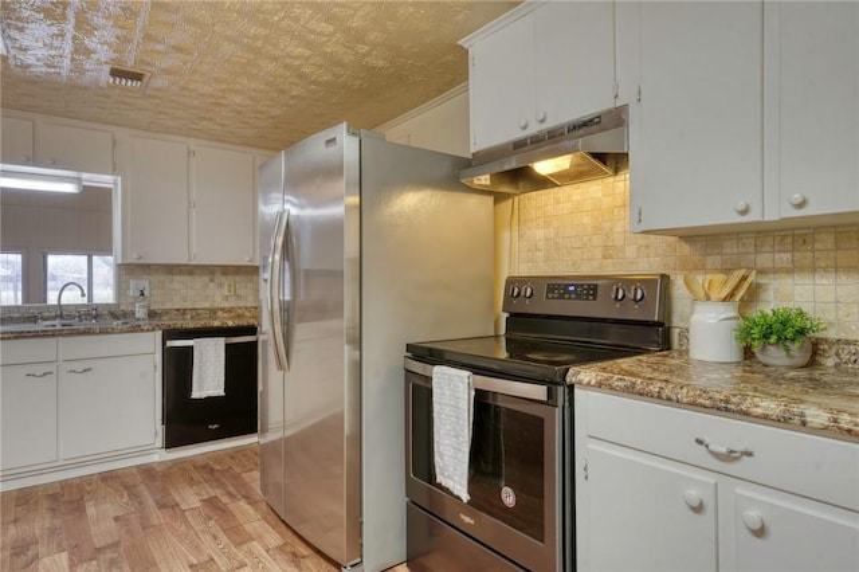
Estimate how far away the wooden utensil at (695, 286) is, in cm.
157.9
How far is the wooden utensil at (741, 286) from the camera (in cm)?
149.4
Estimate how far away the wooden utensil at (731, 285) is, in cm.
149.8
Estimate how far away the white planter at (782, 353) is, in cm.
137.5
